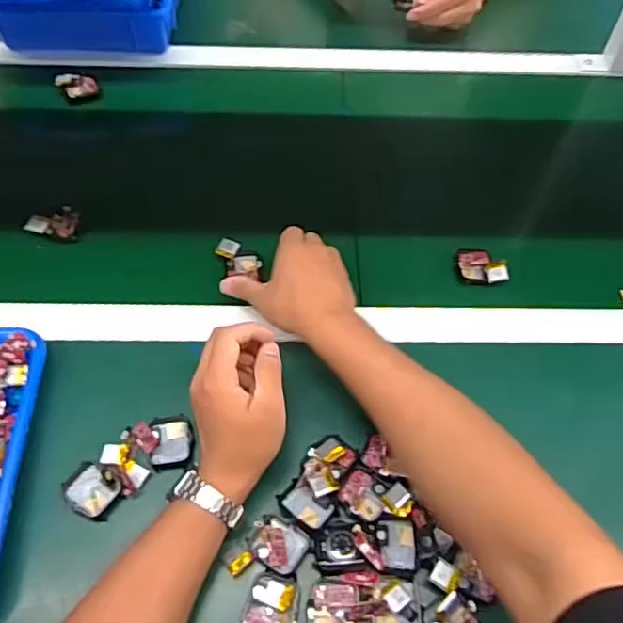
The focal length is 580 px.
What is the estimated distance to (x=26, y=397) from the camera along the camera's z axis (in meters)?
0.498

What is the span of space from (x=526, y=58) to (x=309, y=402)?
0.591m

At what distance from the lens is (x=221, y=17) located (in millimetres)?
853

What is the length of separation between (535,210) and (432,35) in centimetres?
33.7

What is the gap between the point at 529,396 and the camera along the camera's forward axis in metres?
0.572

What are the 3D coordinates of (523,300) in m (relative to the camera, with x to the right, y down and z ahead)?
(0.218, -0.011, 0.594)

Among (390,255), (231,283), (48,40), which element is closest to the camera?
(231,283)

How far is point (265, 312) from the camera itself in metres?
0.521

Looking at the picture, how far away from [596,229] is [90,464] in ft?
3.206

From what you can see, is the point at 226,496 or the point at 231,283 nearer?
the point at 226,496

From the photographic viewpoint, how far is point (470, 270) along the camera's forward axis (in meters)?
0.607

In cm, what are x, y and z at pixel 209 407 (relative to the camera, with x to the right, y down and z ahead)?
(-7.6, 7.2, 43.2)

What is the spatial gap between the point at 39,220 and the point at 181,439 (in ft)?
0.969

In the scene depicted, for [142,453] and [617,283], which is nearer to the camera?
[142,453]

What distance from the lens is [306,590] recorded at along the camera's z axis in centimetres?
43.8

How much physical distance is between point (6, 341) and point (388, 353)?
0.339m

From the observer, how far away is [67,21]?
72.4 centimetres

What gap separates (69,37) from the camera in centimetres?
73.8

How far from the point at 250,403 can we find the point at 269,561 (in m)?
0.125

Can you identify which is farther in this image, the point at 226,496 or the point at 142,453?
the point at 142,453

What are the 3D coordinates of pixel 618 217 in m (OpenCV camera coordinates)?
(0.558, -0.169, 1.055)

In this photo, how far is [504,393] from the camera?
576 millimetres

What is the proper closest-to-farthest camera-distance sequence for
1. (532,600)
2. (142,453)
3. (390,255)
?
(532,600)
(142,453)
(390,255)
